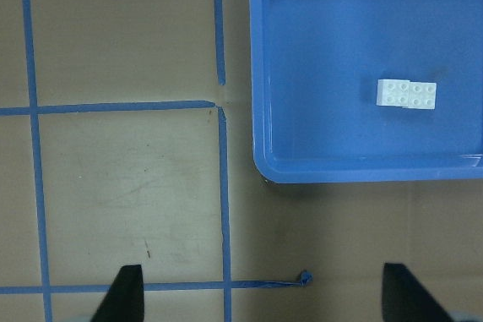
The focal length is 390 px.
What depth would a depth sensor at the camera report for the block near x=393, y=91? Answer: The block near x=393, y=91 is at a depth of 18.8 inches.
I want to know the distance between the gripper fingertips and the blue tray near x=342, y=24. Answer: Right now, the blue tray near x=342, y=24 is 15.8 inches from the gripper tips.
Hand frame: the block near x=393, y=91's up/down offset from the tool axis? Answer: Aligning the fingers with the block near x=393, y=91, as seen in the wrist camera, takes a vertical move of 2.5 inches up.
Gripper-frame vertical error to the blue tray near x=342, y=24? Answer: For the arm to point straight at the blue tray near x=342, y=24, its up/down shift in the gripper's frame is 5.9 inches up.
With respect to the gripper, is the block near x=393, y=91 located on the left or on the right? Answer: Relative to the end effector, the block near x=393, y=91 falls on the right.
